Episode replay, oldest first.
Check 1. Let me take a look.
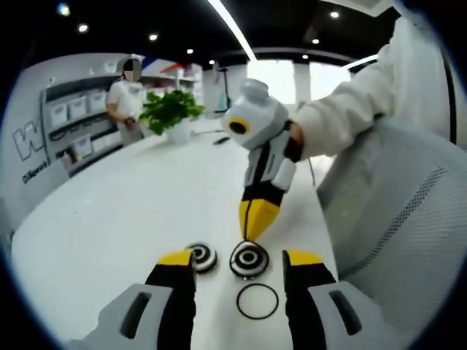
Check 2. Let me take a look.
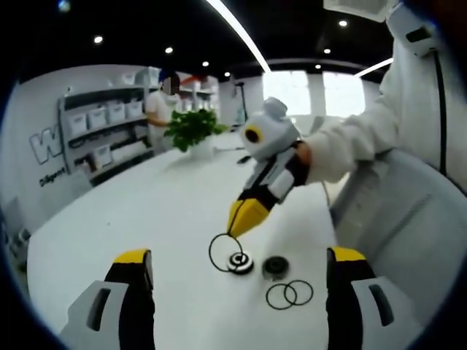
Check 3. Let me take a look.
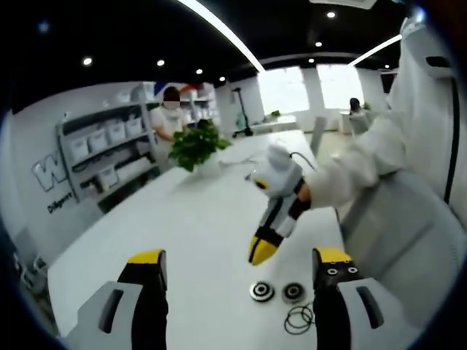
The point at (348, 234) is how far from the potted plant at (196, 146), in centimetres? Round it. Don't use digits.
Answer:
Seventy-six centimetres.
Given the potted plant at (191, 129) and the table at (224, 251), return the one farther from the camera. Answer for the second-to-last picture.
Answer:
The potted plant.
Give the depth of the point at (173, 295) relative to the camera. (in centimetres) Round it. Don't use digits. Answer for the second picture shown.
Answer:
Seventeen centimetres.
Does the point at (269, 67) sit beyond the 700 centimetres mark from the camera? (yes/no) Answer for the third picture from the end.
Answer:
No.
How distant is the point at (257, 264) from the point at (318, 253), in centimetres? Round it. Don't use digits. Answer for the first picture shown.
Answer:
Nine centimetres.
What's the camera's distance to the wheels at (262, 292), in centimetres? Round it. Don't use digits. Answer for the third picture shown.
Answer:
Twenty-one centimetres.
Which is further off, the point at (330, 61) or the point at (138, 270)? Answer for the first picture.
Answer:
The point at (330, 61).
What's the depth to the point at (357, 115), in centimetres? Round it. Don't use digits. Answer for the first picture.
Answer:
Eighteen centimetres.
